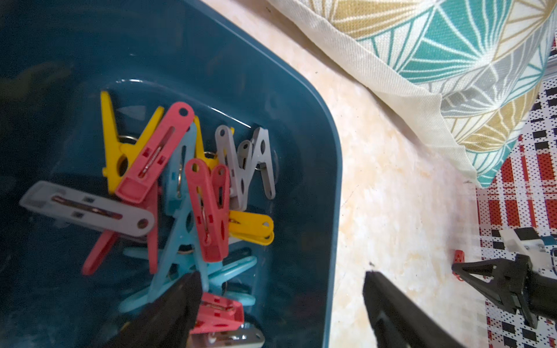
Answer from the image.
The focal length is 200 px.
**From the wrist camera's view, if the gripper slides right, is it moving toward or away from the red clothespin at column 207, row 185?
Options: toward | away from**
away from

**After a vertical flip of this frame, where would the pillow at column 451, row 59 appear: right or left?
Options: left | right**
right

